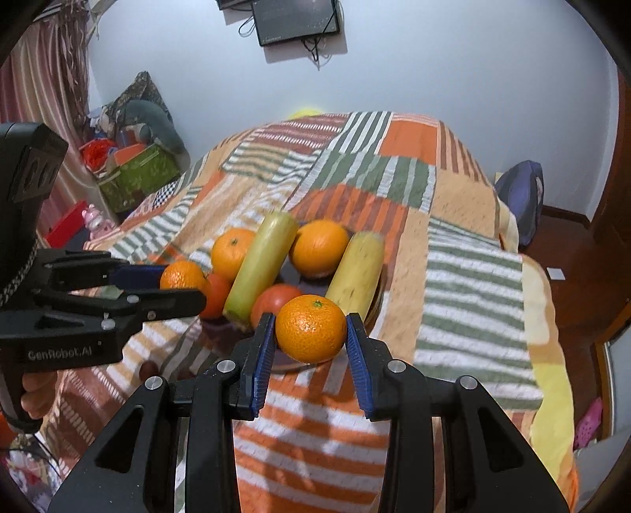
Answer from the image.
Measured from the camera, the farther of pixel (x=132, y=207) and pixel (x=468, y=171) is pixel (x=132, y=207).
Relative to the camera, pixel (x=381, y=118) sits at a depth of five hundred eleven millimetres.
Seen from the camera, of pixel (x=354, y=453) and pixel (x=415, y=353) the further one is pixel (x=415, y=353).
Between pixel (x=381, y=118) and pixel (x=132, y=207), the distance is one thousand five hundred seven millimetres.
From the viewpoint of this photo, pixel (x=508, y=186) is eight hundred eighty-six millimetres away.
The z-distance from the camera to pixel (x=350, y=285) is one hundred seventy-seven millimetres.
The direct distance between pixel (x=415, y=353) and pixel (x=508, y=186) works out to one thousand two hundred sixty-five millimetres.
